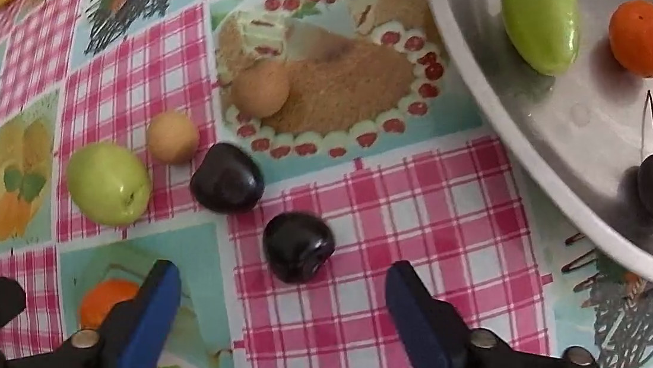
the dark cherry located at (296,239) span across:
2.6 centimeters
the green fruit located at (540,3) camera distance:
10.2 centimeters
